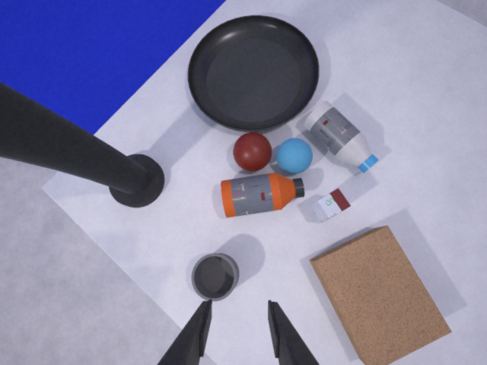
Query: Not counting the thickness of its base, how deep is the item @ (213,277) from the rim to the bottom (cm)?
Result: 4
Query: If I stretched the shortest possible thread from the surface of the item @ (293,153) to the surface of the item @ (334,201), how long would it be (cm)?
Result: 5
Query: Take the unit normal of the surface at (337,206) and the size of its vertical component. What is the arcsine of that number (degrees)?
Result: 90
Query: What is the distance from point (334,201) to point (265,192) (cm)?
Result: 10
